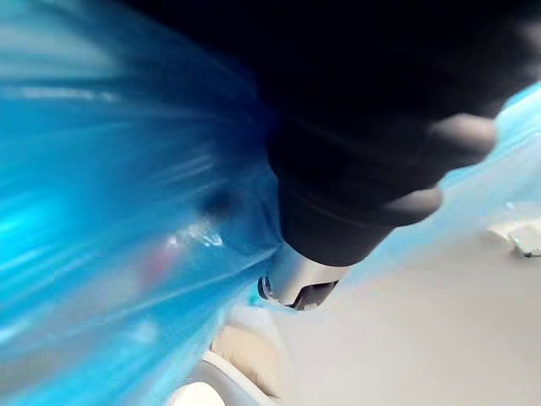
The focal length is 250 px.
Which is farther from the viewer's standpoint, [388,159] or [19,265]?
[19,265]

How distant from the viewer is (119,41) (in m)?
0.10

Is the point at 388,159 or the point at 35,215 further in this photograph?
the point at 35,215

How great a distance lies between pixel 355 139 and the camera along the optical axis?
0.292 feet

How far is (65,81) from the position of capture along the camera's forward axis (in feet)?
0.32

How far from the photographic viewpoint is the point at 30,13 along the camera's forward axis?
0.232 feet

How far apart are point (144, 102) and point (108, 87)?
14mm

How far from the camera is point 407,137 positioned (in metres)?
0.07

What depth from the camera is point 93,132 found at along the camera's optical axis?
0.11 metres

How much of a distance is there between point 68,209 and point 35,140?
32 mm

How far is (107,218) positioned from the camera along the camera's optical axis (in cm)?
13.1

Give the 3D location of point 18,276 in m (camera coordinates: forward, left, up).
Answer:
(0.110, 0.112, -0.028)

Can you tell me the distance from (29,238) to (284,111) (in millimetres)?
121

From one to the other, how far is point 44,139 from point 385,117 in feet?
0.45

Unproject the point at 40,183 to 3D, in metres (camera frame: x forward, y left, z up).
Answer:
(0.107, 0.099, 0.011)

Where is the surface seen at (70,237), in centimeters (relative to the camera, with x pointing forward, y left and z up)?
(12.3, 9.9, -1.2)

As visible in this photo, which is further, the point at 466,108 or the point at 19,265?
the point at 19,265

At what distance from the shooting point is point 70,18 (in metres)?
0.09

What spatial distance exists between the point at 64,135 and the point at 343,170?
113 millimetres

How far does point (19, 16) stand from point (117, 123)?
0.05 m

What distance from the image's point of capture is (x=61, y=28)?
91mm
